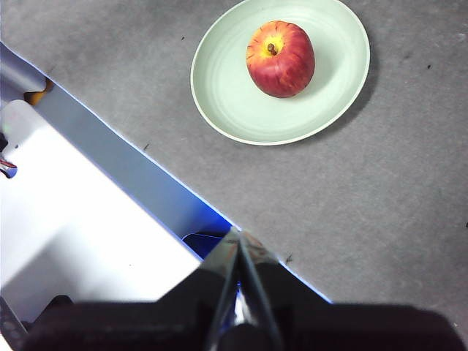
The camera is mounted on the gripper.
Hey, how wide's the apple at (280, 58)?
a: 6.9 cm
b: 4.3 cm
a
